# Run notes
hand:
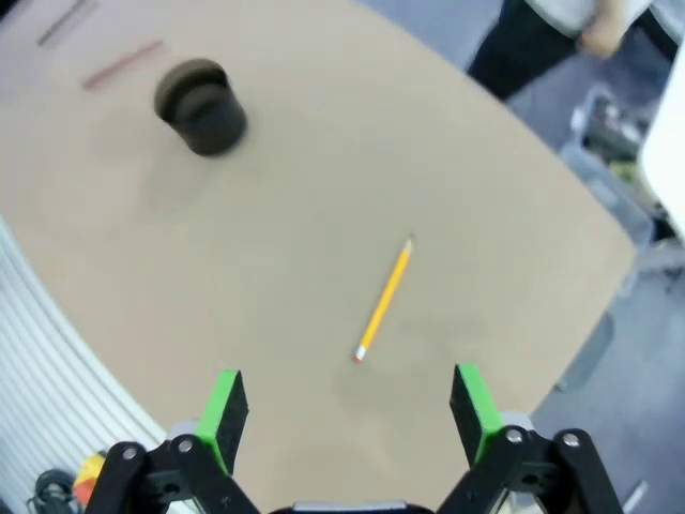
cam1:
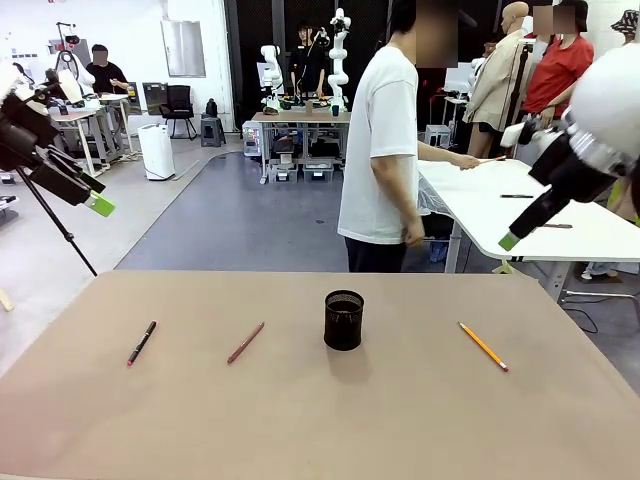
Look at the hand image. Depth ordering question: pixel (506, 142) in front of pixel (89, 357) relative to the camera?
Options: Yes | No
Yes
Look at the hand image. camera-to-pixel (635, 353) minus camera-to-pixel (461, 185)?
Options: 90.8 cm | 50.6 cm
90.8 cm
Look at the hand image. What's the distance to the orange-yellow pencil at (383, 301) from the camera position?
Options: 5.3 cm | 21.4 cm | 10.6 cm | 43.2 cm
43.2 cm
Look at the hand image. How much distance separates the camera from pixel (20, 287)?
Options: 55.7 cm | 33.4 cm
55.7 cm
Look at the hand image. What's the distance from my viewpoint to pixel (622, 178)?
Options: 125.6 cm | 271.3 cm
125.6 cm
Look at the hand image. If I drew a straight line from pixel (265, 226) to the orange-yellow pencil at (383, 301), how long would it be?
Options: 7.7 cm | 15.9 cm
15.9 cm
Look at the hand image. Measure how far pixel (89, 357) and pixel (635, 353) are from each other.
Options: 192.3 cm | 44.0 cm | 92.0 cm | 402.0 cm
192.3 cm
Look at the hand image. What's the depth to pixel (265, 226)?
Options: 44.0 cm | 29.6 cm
44.0 cm
